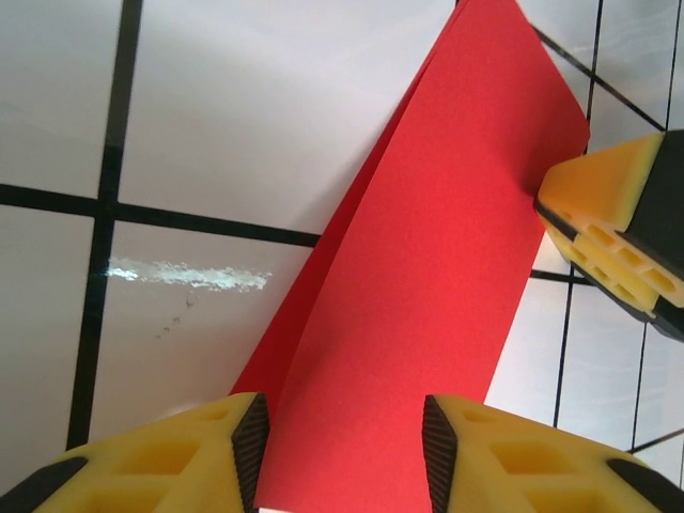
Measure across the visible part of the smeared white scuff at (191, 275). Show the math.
Physical span ≈ 3.6 cm
Endpoints: (109, 267), (265, 283)
Apparent span = sqrt((265 - 109)^2 + (283 - 267)^2) = 157 px
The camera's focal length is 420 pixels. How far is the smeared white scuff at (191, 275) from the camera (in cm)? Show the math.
Distance = focal length * physical span / apparent span = 420 * 3.6 / 157 = 9.6 cm
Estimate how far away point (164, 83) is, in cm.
9.3
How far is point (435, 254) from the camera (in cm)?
14.4
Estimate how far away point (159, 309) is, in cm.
9.6
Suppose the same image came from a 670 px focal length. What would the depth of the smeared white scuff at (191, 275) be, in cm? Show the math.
Distance = focal length * physical span / apparent span = 670 * 3.6 / 157 = 15.4 cm
